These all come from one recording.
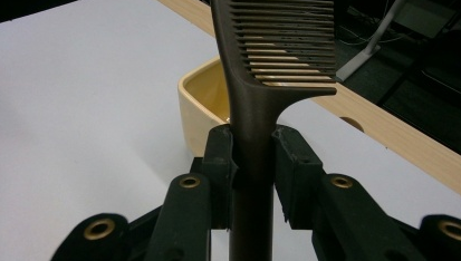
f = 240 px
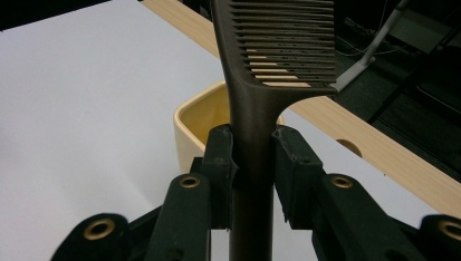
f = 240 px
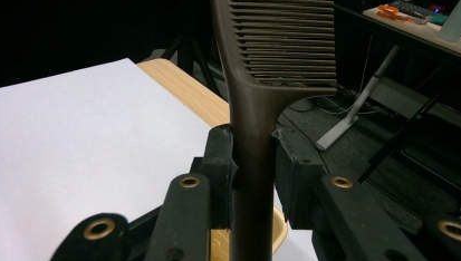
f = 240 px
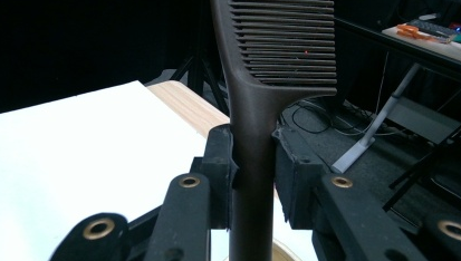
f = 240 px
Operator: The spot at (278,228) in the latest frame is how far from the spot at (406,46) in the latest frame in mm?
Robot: Around 743 mm
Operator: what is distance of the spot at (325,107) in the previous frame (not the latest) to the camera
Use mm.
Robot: Around 1702 mm
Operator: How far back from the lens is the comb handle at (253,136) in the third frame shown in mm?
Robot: Around 83 mm
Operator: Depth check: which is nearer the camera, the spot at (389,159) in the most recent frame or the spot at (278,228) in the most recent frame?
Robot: The spot at (278,228) in the most recent frame
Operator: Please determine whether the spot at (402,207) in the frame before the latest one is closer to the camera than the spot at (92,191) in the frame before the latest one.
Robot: Nope
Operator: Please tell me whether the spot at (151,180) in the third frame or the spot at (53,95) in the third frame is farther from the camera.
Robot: The spot at (53,95) in the third frame
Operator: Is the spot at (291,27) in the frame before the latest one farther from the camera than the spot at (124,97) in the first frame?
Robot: Nope
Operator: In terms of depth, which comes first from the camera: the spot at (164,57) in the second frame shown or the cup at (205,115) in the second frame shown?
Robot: The cup at (205,115) in the second frame shown
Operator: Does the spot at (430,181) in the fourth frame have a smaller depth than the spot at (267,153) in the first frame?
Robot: Nope
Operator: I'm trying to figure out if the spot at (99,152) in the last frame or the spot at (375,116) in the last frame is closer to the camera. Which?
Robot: The spot at (99,152) in the last frame
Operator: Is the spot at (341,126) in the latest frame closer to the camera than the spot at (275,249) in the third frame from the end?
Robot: Nope
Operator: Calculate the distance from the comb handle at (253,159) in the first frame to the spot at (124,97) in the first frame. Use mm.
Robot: Around 317 mm
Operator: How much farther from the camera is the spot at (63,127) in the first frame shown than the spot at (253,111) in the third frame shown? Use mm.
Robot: 231 mm
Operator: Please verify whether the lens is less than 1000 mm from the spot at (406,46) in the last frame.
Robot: Yep
